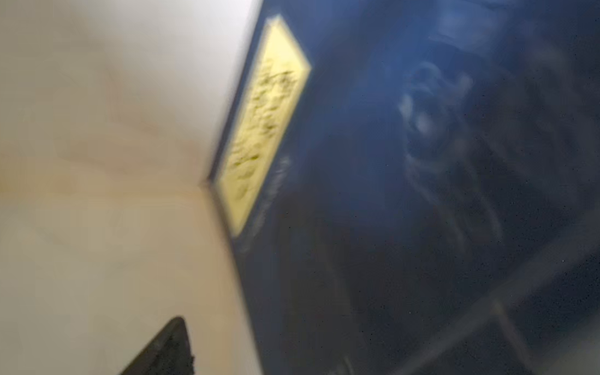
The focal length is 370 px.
viewer distance to the yellow label at pixel (263, 125): 6.1 inches
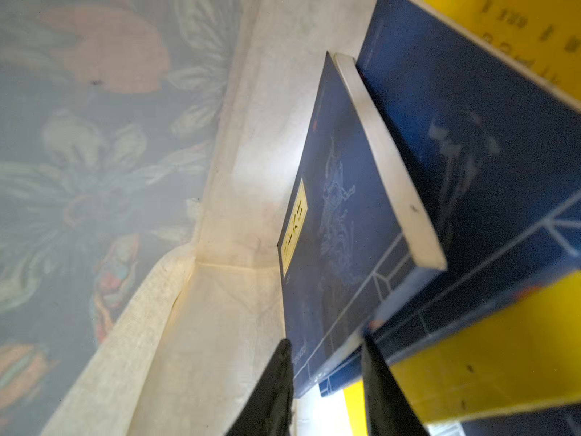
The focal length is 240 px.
viewer distance to the thin navy book at pixel (336, 210): 4.2 inches
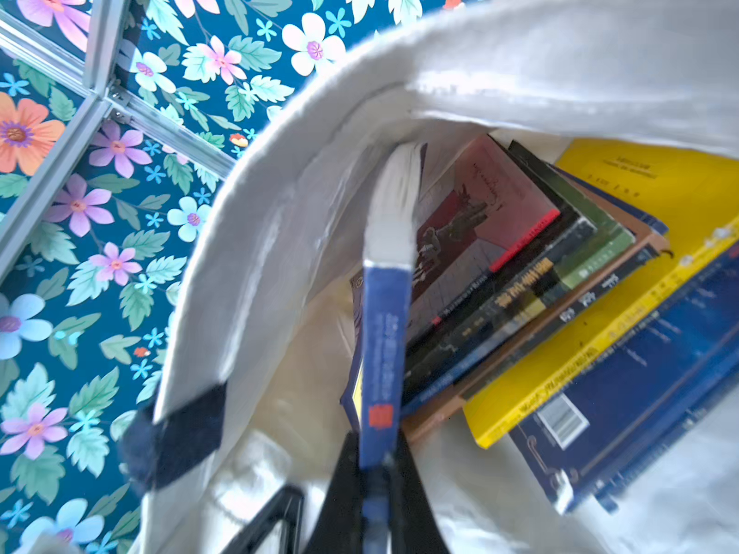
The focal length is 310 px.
viewer distance to the navy book at pixel (382, 355): 2.5 inches
